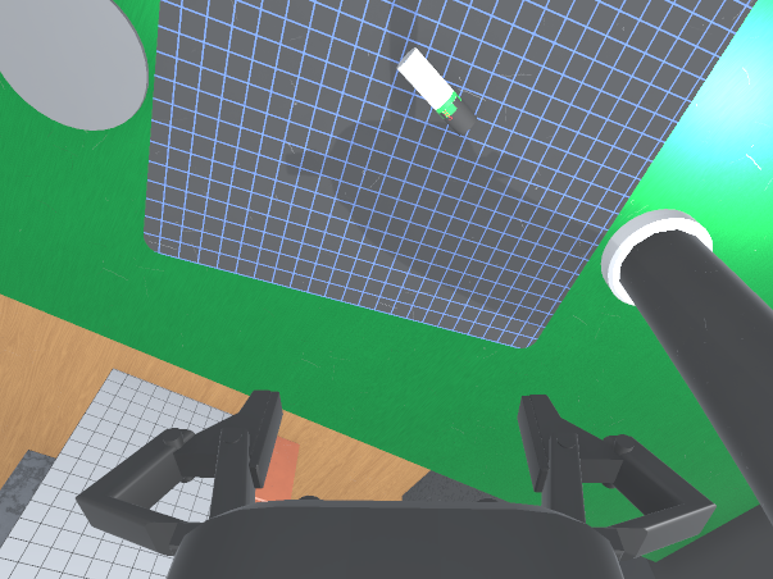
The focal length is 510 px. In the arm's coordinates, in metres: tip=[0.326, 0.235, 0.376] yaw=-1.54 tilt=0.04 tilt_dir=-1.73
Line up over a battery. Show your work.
Battery: at (436, 91)
Going straight down, the gripper lands at: (389, 122)
Error right in the picture ≈ 0.032 m
Error up in the picture ≈ 0.027 m
Picture right, in the arm's axes = (cos(yaw), sin(yaw)) = (cos(-1.54), sin(-1.54)) = (0.031, -1.000)
Picture up, in the arm's axes = (-sin(yaw), cos(yaw)) = (1.000, 0.031)
Move = error right * picture right + error up * picture up = 0.032 * (0.031, -1.000) + 0.027 * (1.000, 0.031) = (0.028, -0.031) m
Target = tip + move = (0.326, 0.235) + (0.028, -0.031) = (0.354, 0.204) m
Distance to move = sqrt(0.028^2 + (-0.031)^2) = 0.042 m
Lined up before the move (within 0.02 m)? 0.042 >= 0.02, so no
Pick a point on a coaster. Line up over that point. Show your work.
Coaster: at (73, 60)
Going straight down, the gripper lands at: (389, 122)
Error right in the picture ≈ -0.213 m
Error up in the picture ≈ 0.040 m
Picture right, in the arm's axes = (cos(yaw), sin(yaw)) = (cos(-1.54), sin(-1.54)) = (0.031, -1.000)
Picture up, in the arm's axes = (-sin(yaw), cos(yaw)) = (1.000, 0.031)
Move = error right * picture right + error up * picture up = -0.213 * (0.031, -1.000) + 0.040 * (1.000, 0.031) = (0.033, 0.214) m
Target = tip + move = (0.326, 0.235) + (0.033, 0.214) = (0.359, 0.449) m
Distance to move = sqrt(0.033^2 + 0.214^2) = 0.217 m
Lined up before the move (within 0.02 m)? 0.217 >= 0.02, so no
